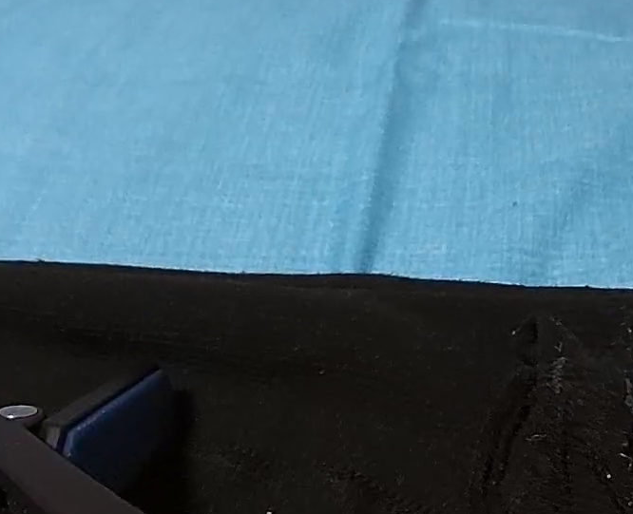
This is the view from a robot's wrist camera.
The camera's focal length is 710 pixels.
Of the two, the surface at (467, 219) and the surface at (498, 112), the farther is the surface at (498, 112).
The surface at (412, 337) is at a depth of 15.4 cm.
The blue sheet at pixel (373, 125) is at a depth of 24.6 cm.
From the lens, the surface at (278, 175) is about 23.3 cm away.
The distance from the surface at (278, 175) to the blue sheet at pixel (373, 125) is 4.0 cm.
Between the surface at (603, 100) and the surface at (133, 346), the one closer to the camera is the surface at (133, 346).
The surface at (364, 337) is at a depth of 15.5 cm.
